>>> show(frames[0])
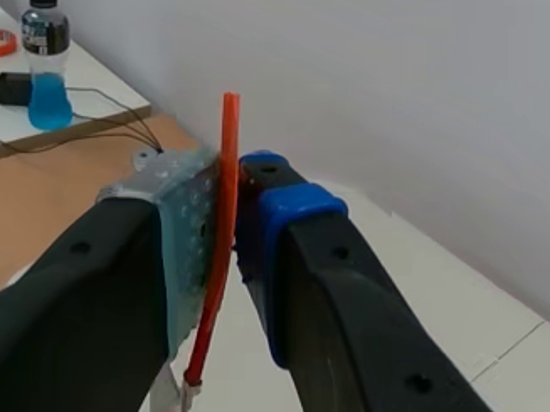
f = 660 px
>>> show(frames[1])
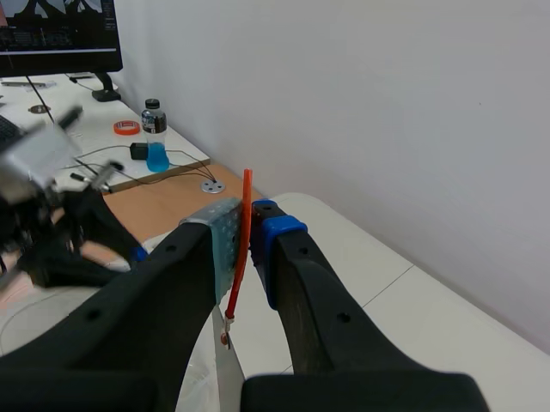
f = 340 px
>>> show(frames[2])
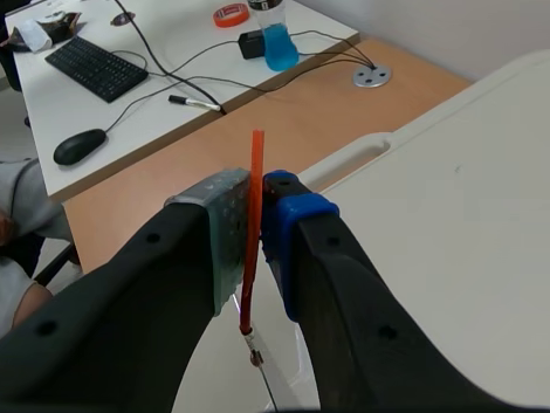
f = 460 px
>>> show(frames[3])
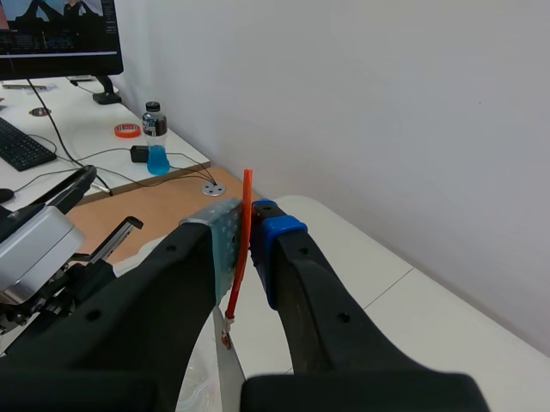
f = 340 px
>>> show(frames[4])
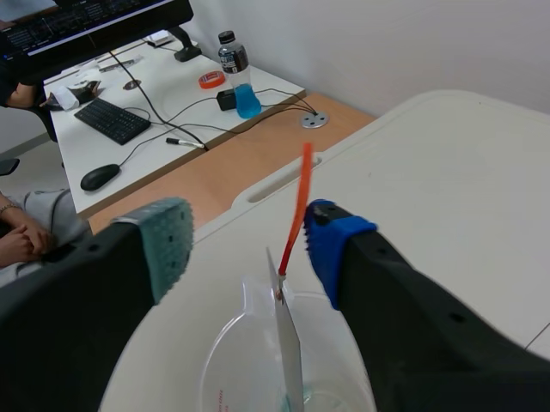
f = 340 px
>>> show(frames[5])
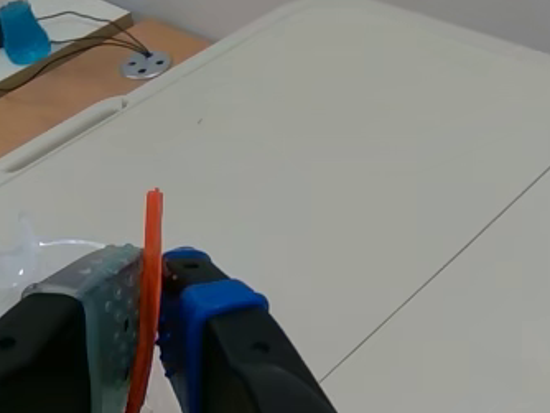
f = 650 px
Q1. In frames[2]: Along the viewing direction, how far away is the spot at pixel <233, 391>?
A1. 295 mm, roughly.

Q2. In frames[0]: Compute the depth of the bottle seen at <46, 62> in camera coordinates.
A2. Roughly 1017 mm from the viewpoint.

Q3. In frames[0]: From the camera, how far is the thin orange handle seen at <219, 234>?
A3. I'd estimate 124 mm.

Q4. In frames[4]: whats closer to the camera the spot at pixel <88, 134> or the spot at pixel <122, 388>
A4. The spot at pixel <122, 388> is nearer.

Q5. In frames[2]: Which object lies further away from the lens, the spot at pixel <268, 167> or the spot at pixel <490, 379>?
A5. Farther: the spot at pixel <268, 167>

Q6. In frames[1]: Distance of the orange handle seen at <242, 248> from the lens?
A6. The depth is 123 mm.

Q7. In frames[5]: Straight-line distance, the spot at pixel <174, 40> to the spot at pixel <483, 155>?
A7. Around 679 mm, point to point.

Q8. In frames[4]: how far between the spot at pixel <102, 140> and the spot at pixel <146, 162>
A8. Best guess: 266 mm.

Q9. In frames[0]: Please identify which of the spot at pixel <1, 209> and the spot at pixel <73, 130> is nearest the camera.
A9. Pretty sure it's the spot at pixel <1, 209>.

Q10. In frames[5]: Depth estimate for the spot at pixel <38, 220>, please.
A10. Its depth is about 393 mm.

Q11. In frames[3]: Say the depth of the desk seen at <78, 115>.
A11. I'd say 1327 mm.

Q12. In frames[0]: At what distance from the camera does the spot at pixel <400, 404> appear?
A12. Approximately 63 mm.

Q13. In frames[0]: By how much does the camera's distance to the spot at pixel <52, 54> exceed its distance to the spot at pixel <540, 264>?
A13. The gap is 296 mm.

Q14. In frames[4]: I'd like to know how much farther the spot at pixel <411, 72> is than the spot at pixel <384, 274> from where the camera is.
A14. 599 mm behind.

